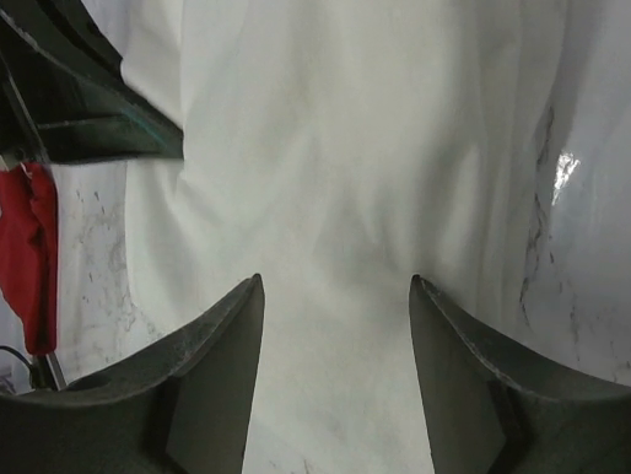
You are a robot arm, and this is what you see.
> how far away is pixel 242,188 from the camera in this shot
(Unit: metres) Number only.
0.235
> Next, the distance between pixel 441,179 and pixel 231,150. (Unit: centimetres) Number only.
12.0
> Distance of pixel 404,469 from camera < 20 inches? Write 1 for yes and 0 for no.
1
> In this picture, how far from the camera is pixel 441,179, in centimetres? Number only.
14.9
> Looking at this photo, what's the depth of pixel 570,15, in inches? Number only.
4.7
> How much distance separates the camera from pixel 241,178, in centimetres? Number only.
23.4
